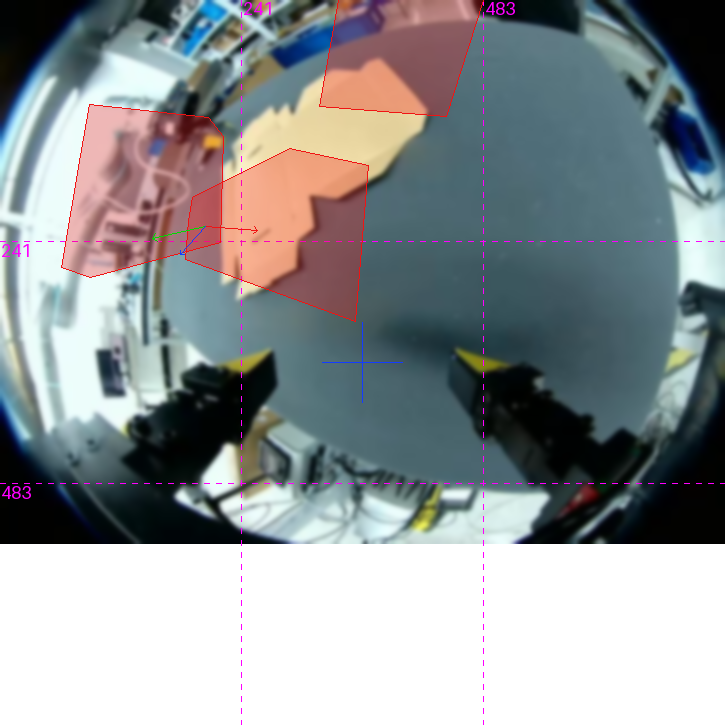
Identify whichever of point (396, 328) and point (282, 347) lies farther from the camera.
point (282, 347)
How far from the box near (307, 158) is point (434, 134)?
7.1 in
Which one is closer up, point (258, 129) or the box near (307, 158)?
the box near (307, 158)
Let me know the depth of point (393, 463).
8.2 in
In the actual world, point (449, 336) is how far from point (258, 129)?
19.8 in
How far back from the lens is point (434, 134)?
9.0 in
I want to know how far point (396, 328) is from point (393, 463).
6.6 in
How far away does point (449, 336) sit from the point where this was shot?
8.0 in
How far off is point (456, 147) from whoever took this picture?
8.5 in
